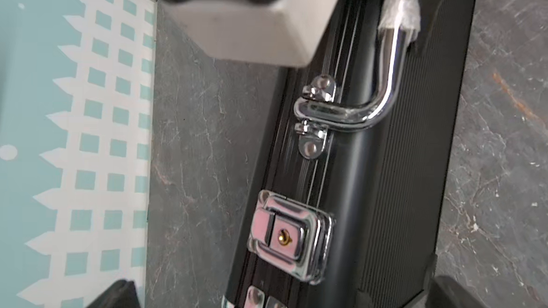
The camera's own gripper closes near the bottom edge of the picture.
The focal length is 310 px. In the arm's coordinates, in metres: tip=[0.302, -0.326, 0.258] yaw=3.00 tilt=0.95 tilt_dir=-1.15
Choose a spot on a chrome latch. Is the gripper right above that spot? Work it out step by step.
Chrome latch: at (291, 228)
Going straight down, the gripper lands at: (347, 276)
Offset right in the image ≈ -0.017 m
Offset up in the image ≈ 0.018 m
Image right, in the arm's axes = (cos(yaw), sin(yaw)) = (cos(3.00), sin(3.00)) = (-0.990, 0.141)
Image up, in the arm's axes = (-sin(yaw), cos(yaw)) = (-0.141, -0.990)
Move = offset right * image right + offset up * image up = -0.017 * (-0.990, 0.141) + 0.018 * (-0.141, -0.990) = (0.014, -0.020) m
Target = tip + move = (0.302, -0.326) + (0.014, -0.020) = (0.316, -0.346) m
Length of the move = sqrt(0.014^2 + (-0.020)^2) = 0.024 m
Lined up (within 0.02 m)? 0.024 >= 0.02, so no
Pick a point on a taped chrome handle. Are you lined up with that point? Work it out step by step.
Taped chrome handle: at (341, 117)
Going straight down, the gripper lands at: (347, 276)
Offset right in the image ≈ 0.009 m
Offset up in the image ≈ 0.059 m
Image right, in the arm's axes = (cos(yaw), sin(yaw)) = (cos(3.00), sin(3.00)) = (-0.990, 0.141)
Image up, in the arm's axes = (-sin(yaw), cos(yaw)) = (-0.141, -0.990)
Move = offset right * image right + offset up * image up = 0.009 * (-0.990, 0.141) + 0.059 * (-0.141, -0.990) = (-0.017, -0.057) m
Target = tip + move = (0.302, -0.326) + (-0.017, -0.057) = (0.285, -0.383) m
Length of the move = sqrt((-0.017)^2 + (-0.057)^2) = 0.059 m
Lined up (within 0.02 m)? 0.059 >= 0.02, so no
